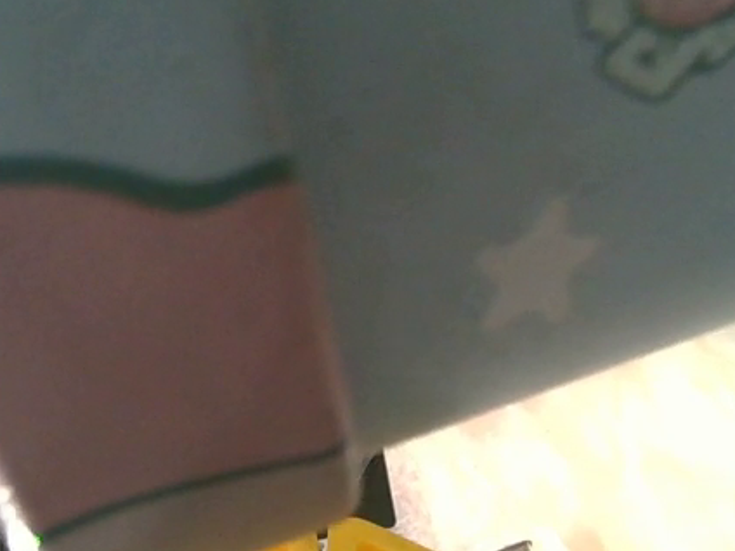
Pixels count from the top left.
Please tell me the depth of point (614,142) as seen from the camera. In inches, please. Roughly 2.3 inches from the viewpoint.
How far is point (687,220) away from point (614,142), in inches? That's roughly 0.4 inches.
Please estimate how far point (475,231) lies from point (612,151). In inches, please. Straight line: 0.5 inches.
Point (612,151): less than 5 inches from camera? yes
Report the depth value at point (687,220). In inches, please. About 2.4 inches from the camera.
